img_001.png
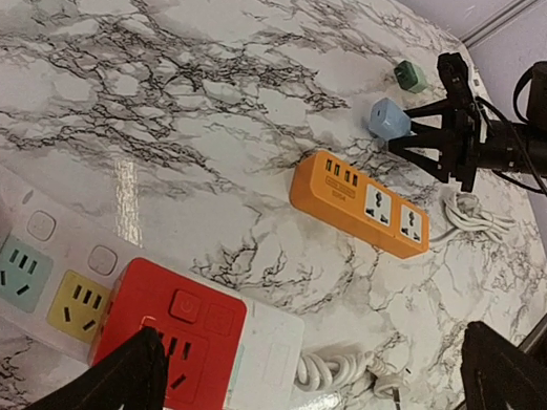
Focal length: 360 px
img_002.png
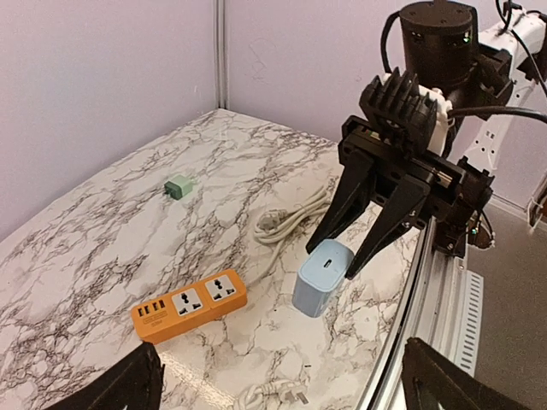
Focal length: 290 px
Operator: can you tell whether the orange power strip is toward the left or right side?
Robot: Left
